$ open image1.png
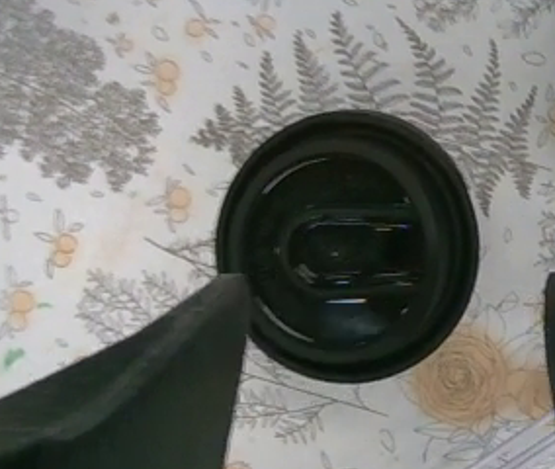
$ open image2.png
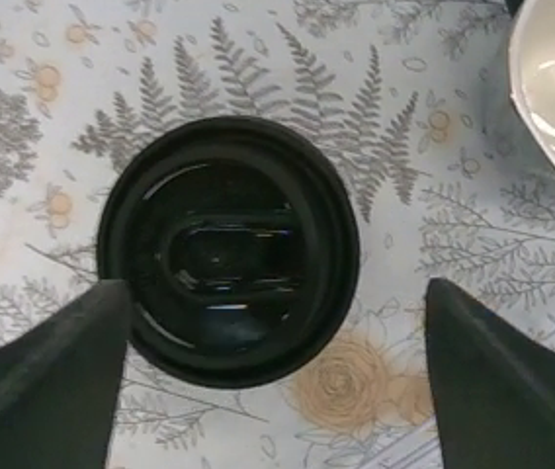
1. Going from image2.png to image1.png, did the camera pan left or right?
left
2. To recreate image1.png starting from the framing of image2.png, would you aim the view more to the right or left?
left
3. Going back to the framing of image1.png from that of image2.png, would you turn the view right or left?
left
